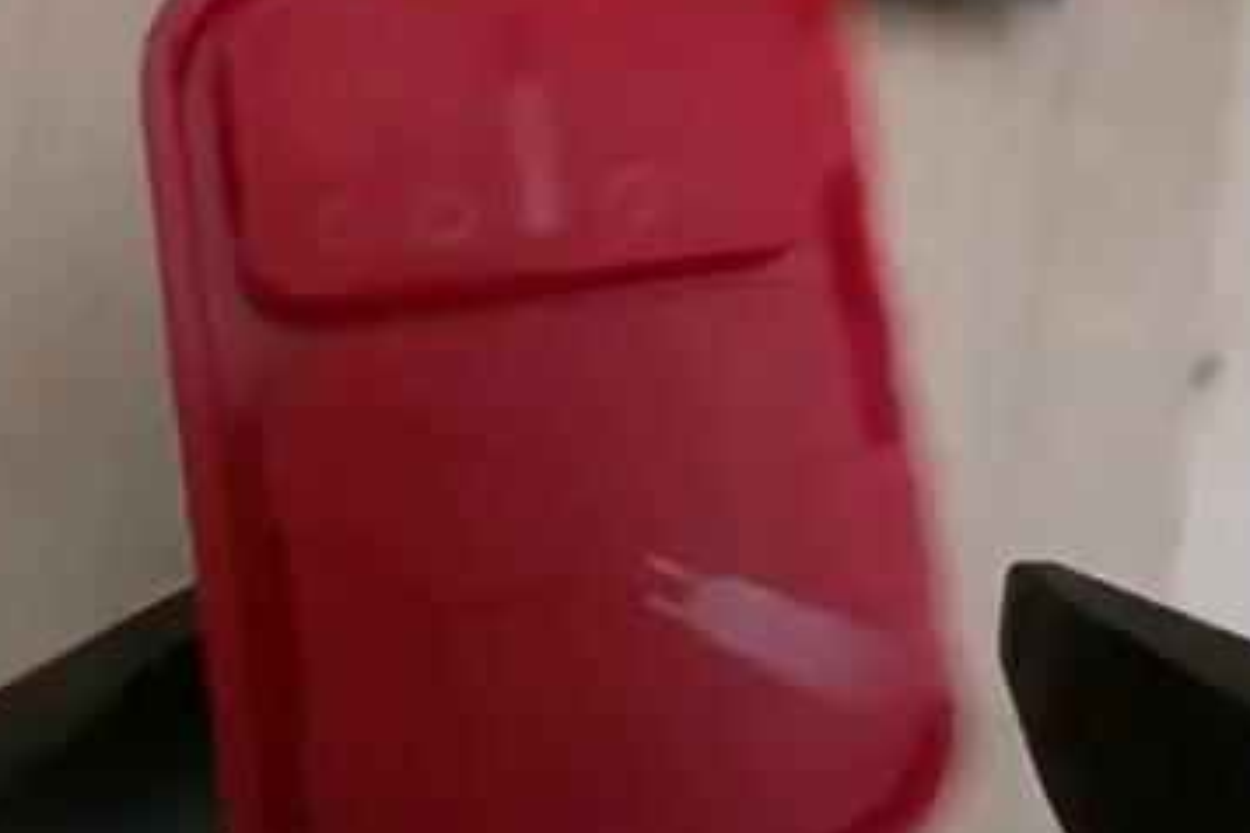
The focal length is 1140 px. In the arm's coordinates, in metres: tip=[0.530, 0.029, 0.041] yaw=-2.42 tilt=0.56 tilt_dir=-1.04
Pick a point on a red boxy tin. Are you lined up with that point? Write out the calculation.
Red boxy tin: pixel (551, 421)
Where the gripper would land: (634, 618)
Error right in the picture ≈ -0.014 m
Error up in the picture ≈ 0.012 m
Picture right, in the arm's axes = (cos(yaw), sin(yaw)) = (cos(-2.42), sin(-2.42)) = (-0.751, -0.661)
Picture up, in the arm's axes = (-sin(yaw), cos(yaw)) = (0.661, -0.751)
Move = error right × picture right + error up × picture up = -0.014 × (-0.751, -0.661) + 0.012 × (0.661, -0.751) = (0.018, 0.000) m
Target = tip + move = (0.530, 0.029) + (0.018, 0.000) = (0.548, 0.029) m
Length of the move = √(0.018² + 0.000²) = 0.018 m
Lined up (within 0.02 m)? 0.018 < 0.02, so yes
